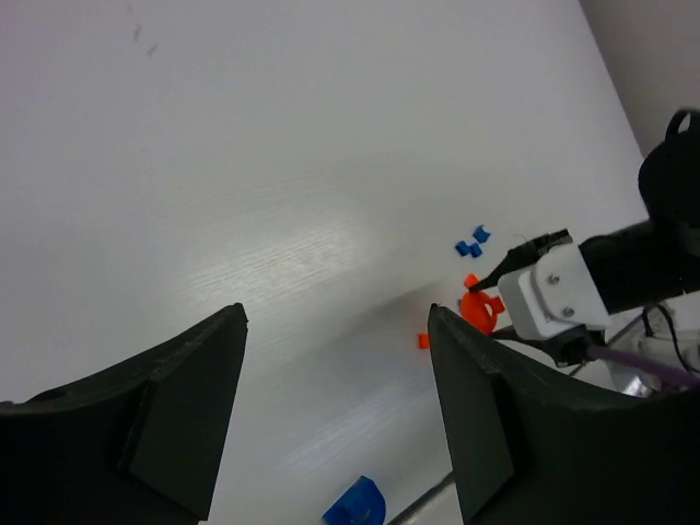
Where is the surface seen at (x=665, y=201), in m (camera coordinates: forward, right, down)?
(0.230, 0.169, -0.033)

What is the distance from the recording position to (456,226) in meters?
0.498

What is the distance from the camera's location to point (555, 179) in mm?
609

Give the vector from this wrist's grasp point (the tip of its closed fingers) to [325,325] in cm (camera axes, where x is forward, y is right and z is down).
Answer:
(24.5, -2.0, 3.9)

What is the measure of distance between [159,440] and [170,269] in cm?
27.7

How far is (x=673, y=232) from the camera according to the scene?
0.242 meters

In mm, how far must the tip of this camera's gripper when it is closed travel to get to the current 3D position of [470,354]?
62

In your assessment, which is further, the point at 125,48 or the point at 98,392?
the point at 125,48

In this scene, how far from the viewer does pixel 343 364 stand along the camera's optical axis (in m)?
0.395

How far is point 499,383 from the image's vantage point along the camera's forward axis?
81 mm

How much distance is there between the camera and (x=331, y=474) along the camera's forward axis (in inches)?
14.49

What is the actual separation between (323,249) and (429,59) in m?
0.300

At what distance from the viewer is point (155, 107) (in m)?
0.360

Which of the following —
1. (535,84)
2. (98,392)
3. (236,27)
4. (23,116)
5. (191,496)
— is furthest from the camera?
(535,84)

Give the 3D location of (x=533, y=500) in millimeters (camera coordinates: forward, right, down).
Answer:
(69, 29, 39)

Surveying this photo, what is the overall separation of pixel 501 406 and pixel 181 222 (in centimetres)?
32.6

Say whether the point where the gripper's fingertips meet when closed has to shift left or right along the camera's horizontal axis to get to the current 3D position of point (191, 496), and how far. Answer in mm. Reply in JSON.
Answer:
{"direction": "left", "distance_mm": 32}

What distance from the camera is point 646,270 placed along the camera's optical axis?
0.282 m

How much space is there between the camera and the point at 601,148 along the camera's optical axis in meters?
0.688

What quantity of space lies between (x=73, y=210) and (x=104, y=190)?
0.026 meters

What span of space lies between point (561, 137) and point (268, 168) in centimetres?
47.1

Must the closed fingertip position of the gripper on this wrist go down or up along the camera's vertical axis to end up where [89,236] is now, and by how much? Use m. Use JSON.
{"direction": "up", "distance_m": 0.038}

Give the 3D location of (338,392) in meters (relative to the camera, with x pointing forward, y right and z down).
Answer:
(0.386, -0.014, 0.116)

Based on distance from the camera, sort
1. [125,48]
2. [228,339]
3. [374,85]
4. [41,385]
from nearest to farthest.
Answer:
1. [228,339]
2. [41,385]
3. [125,48]
4. [374,85]

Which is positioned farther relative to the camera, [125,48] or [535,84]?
[535,84]

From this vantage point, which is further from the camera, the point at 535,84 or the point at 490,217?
the point at 535,84

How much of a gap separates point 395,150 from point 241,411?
1.020 feet
